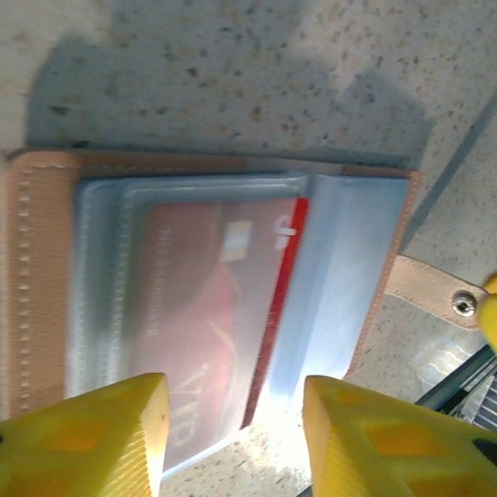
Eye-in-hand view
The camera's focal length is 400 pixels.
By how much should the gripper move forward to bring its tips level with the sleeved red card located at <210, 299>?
about 2 centimeters
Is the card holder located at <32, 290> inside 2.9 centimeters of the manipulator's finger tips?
no
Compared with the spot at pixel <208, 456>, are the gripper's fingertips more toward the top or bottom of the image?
top
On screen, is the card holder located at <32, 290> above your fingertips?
yes
